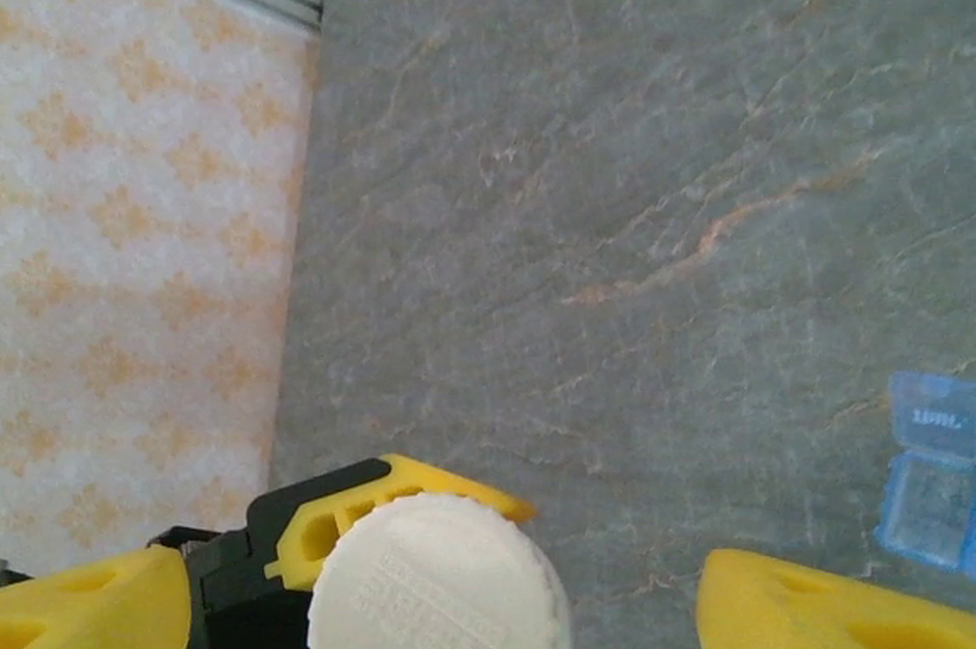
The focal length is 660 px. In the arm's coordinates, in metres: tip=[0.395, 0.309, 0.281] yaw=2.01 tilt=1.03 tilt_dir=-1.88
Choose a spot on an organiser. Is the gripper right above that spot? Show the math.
Organiser: pixel (931, 479)
Spot straight below the gripper: (520, 569)
Error right in the picture ≈ -0.001 m
Error up in the picture ≈ 0.006 m
Picture right, in the arm's axes = (cos(yaw), sin(yaw)) = (cos(2.01), sin(2.01)) = (-0.425, 0.905)
Picture up, in the arm's axes = (-sin(yaw), cos(yaw)) = (-0.905, -0.425)
Move = error right · picture right + error up · picture up = -0.001 · (-0.425, 0.905) + 0.006 · (-0.905, -0.425) = (-0.005, -0.003) m
Target = tip + move = (0.395, 0.309) + (-0.005, -0.003) = (0.390, 0.306) m
Distance to move = √((-0.005)² + (-0.003)²) = 0.006 m
Lined up (within 0.02 m)? 0.006 < 0.02, so yes
